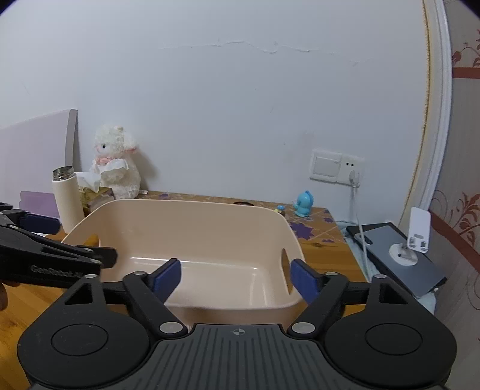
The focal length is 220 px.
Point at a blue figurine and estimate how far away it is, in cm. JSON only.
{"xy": [304, 203], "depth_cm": 59.2}
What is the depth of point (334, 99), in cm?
53.5
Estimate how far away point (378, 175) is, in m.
0.621
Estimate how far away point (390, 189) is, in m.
0.636
